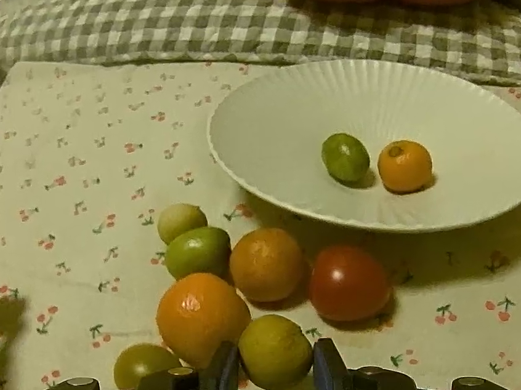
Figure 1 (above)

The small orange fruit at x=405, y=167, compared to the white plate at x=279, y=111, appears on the right side in the image.
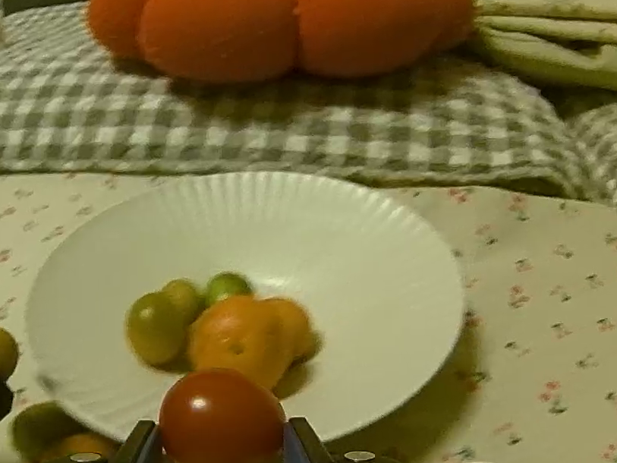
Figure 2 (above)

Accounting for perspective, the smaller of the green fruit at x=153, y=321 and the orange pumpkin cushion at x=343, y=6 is the green fruit.
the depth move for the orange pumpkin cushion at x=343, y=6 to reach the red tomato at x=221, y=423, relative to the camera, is closer
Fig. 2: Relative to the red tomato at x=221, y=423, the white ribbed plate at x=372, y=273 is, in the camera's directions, 7.8 centimetres to the right, 4.3 centimetres up and 15.4 centimetres forward.
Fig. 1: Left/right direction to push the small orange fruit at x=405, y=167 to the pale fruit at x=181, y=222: left.
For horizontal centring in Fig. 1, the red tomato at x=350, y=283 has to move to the left.
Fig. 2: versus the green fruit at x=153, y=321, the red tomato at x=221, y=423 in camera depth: closer
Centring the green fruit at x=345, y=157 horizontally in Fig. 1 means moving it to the left.
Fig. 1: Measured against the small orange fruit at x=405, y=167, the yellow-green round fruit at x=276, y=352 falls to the left in the image.
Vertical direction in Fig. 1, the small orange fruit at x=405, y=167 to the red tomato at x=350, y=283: down.
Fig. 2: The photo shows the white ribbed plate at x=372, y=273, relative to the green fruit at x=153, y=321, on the right.
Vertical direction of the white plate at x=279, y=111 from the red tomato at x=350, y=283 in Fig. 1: up
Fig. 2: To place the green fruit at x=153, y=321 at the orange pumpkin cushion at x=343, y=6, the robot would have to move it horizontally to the right in the image.
